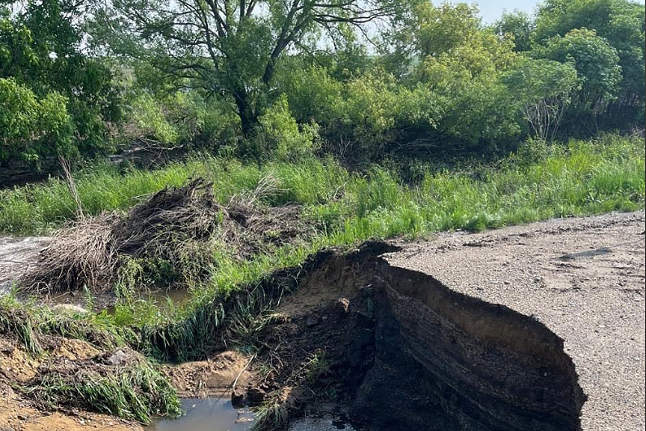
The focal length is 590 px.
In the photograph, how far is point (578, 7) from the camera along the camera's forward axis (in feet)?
50.3

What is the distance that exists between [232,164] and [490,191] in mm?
6691

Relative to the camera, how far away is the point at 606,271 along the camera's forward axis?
4812 millimetres

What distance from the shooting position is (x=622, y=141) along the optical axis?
34.7 ft

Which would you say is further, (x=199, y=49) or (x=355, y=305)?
(x=199, y=49)

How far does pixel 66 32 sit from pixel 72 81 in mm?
1208

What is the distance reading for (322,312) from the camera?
688 centimetres

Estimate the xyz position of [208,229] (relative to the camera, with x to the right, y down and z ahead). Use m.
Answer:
(-1.88, 0.23, 9.70)

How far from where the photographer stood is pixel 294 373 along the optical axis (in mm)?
6414

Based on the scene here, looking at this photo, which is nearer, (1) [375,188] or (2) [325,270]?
(2) [325,270]

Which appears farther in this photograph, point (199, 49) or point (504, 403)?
point (199, 49)

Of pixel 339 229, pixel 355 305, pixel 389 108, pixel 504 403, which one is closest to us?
pixel 504 403

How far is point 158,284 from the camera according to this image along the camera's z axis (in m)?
9.16

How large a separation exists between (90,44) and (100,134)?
2286mm

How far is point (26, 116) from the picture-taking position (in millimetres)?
12672

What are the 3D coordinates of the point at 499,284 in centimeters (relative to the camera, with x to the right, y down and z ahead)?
(153, 60, 513)

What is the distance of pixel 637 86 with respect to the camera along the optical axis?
1287 centimetres

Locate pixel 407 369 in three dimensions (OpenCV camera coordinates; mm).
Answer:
(826, 1496, 5766)

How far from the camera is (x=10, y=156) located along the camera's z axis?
47.1ft

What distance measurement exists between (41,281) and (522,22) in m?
14.9

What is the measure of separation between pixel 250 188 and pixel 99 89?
20.4 ft

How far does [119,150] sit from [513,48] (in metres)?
11.7

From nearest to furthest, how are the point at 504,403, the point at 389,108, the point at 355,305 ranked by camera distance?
the point at 504,403 → the point at 355,305 → the point at 389,108
